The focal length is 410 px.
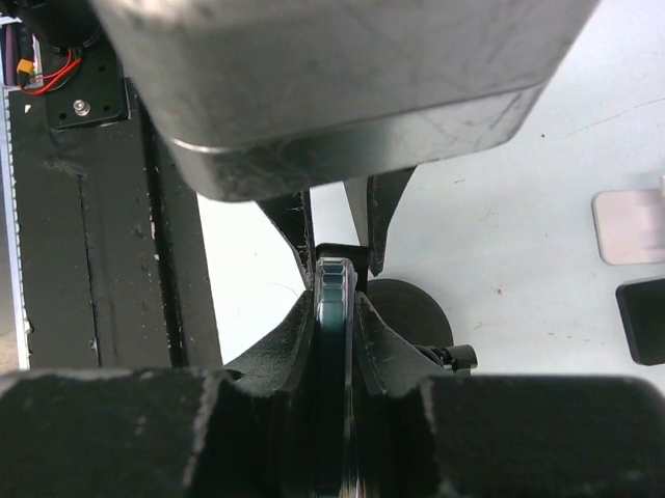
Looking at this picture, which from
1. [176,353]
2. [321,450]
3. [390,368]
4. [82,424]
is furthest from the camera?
[176,353]

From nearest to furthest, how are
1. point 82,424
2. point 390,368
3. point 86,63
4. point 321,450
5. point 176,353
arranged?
1. point 82,424
2. point 390,368
3. point 321,450
4. point 176,353
5. point 86,63

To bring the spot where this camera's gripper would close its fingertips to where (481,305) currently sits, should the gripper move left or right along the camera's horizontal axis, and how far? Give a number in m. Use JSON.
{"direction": "right", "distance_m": 0.127}

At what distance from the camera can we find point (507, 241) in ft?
1.182

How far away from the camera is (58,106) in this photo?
36.9 cm

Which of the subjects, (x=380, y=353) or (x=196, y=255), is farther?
(x=196, y=255)

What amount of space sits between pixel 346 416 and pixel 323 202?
274 millimetres

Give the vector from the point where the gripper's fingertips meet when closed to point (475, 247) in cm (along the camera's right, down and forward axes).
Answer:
(12.4, -2.0, 21.0)

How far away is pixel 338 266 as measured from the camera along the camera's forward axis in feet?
0.414

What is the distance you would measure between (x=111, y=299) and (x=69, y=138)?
155 mm

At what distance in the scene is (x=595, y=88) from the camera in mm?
379

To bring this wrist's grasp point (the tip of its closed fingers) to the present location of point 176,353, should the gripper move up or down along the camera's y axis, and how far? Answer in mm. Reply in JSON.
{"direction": "down", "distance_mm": 71}

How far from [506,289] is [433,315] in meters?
0.071

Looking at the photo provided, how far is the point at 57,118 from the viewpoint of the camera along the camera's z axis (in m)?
0.368

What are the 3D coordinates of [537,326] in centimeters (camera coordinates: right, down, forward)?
(17.4, 6.5, 35.0)

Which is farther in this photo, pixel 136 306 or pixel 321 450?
pixel 136 306

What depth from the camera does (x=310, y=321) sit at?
10.9 cm

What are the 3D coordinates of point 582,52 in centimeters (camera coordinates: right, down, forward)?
(23.4, -19.1, 38.4)

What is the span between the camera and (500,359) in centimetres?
34.7

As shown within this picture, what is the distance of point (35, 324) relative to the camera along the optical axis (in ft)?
1.143

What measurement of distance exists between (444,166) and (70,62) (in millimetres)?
356

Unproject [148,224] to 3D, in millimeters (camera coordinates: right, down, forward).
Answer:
(-168, -24, 358)

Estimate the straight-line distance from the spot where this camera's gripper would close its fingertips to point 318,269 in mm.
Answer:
28

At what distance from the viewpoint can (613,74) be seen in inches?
15.00

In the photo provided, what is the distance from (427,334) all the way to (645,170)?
0.835 ft

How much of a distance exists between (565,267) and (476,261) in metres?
0.080

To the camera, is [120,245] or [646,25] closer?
[120,245]
